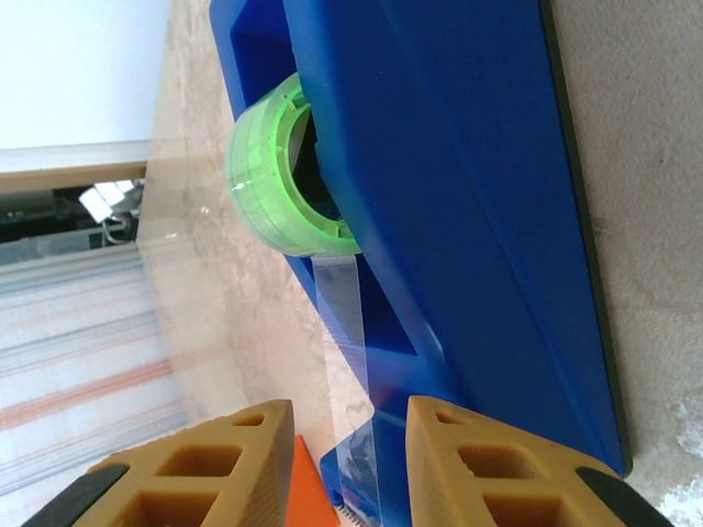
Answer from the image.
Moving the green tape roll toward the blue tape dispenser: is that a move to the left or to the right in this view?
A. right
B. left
A. right
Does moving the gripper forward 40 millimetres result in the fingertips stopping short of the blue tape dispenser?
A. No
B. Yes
A. No
